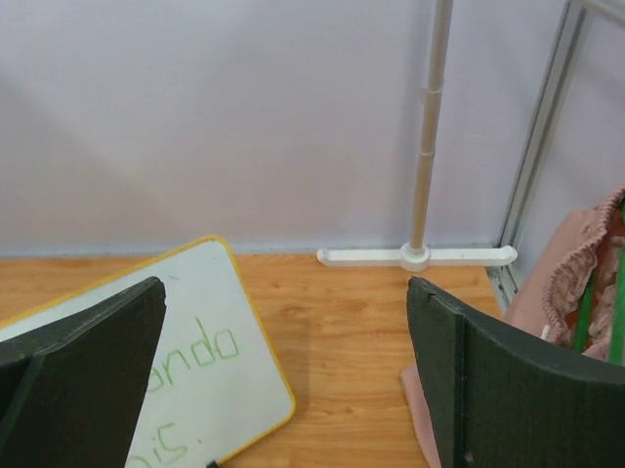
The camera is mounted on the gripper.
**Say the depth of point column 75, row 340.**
About 8.9 cm from the camera.

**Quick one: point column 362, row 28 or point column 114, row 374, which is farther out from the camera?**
Point column 362, row 28 is the farther one.

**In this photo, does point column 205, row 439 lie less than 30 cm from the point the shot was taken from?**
Nope

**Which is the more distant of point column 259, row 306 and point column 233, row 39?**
Point column 259, row 306 lies farther out.

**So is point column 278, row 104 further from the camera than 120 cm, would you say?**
Nope

